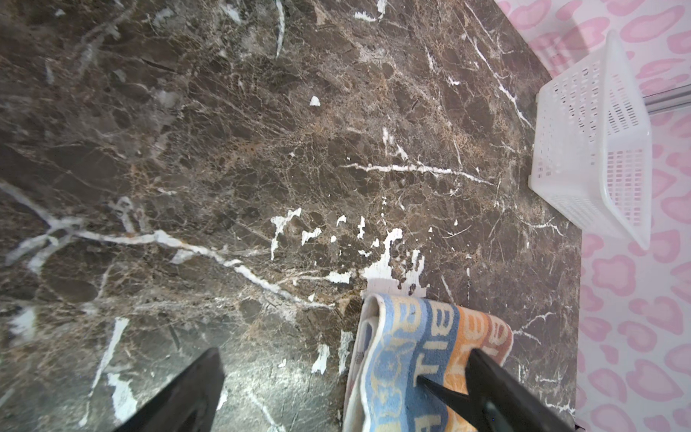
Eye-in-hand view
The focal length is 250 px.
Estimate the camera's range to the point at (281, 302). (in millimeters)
203 mm
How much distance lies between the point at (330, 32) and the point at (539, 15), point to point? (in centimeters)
46.1 cm
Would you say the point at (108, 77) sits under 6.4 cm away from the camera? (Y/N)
N
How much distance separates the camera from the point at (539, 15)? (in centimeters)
46.2 cm
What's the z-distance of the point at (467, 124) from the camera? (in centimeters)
36.0 cm
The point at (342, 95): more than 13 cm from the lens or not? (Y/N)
Y
